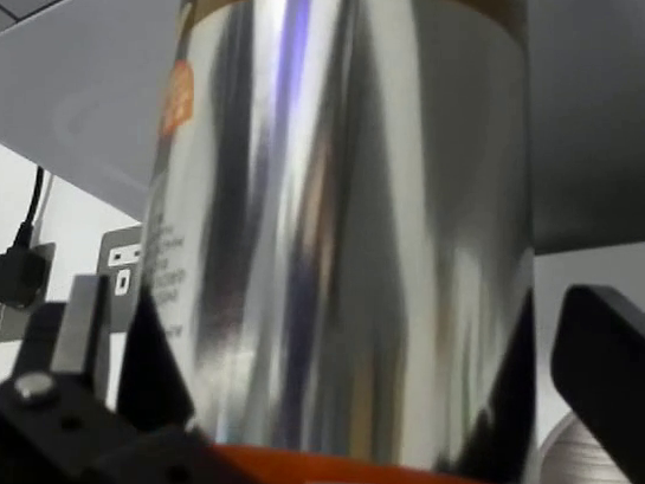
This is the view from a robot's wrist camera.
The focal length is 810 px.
(1) What's the spatial distance between the spot at 297,5 and the silver jar near 356,148?
Solution: 3.2 centimeters
(2) As seen in the photo, which lies farther from the camera: the silver jar near 356,148 or the spot at 100,218?
Solution: the spot at 100,218
(3) What depth does the camera see the spot at 297,5 at?
Solution: 15.2 centimeters
